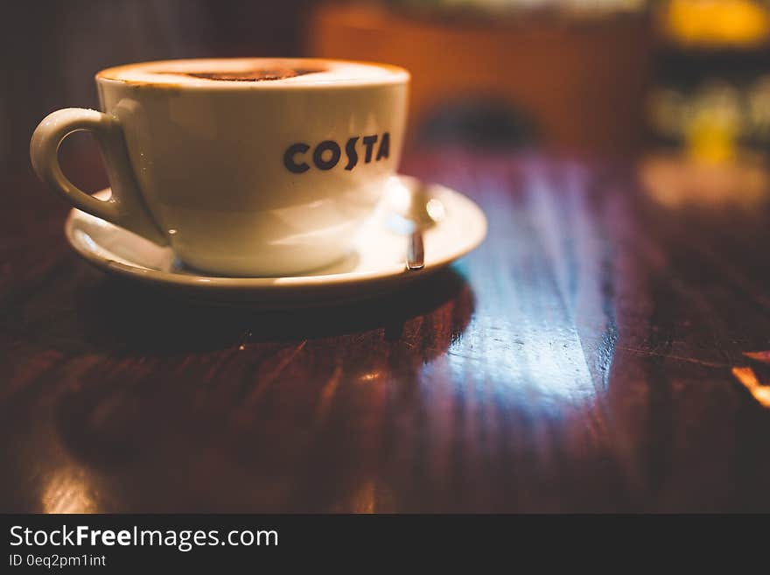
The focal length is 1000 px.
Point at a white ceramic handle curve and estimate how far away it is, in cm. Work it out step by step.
Position in the image: (115, 169)
Opposite edges: (45, 116), (161, 244)
Size in the image = √((161 − 45)² + (244 − 116)²) = 173 px
True size ≈ 6.2 cm
Distance = focal length × true size / size in the image = 1000 × 6.2 / 173 = 35.8 cm
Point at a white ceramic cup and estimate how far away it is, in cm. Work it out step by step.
Position in the image: (240, 158)
Opposite edges: (32, 161), (397, 156)
Size in the image = √((397 − 32)² + (161 − 156)²) = 365 px
True size ≈ 13.0 cm
Distance = focal length × true size / size in the image = 1000 × 13.0 / 365 = 35.6 cm
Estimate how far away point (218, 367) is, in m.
0.322
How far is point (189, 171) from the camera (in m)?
0.353
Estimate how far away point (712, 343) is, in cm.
34.9
